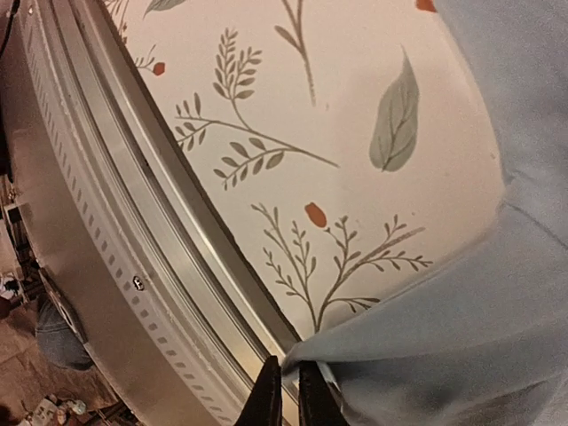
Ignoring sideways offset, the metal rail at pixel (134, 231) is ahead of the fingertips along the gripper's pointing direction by 0.07 meters.
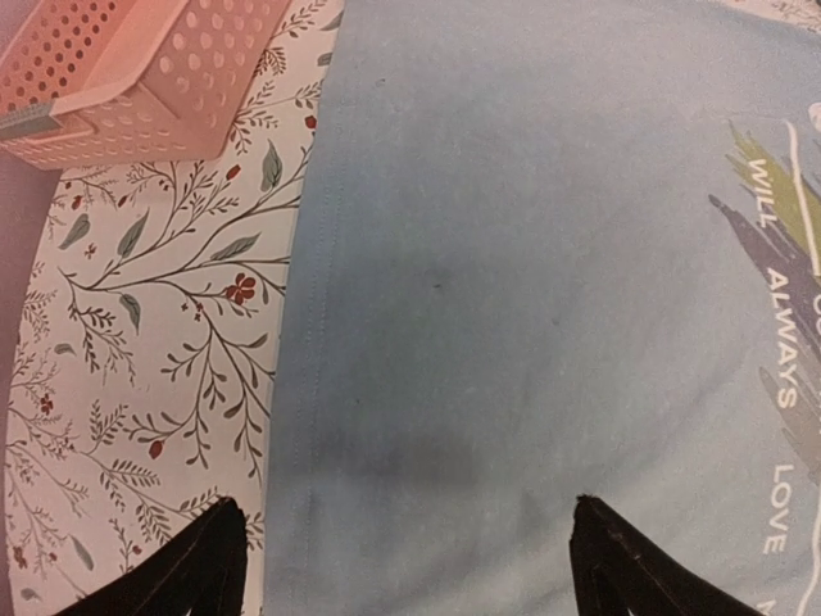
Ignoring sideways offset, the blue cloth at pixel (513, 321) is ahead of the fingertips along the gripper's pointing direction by 0.09 meters.
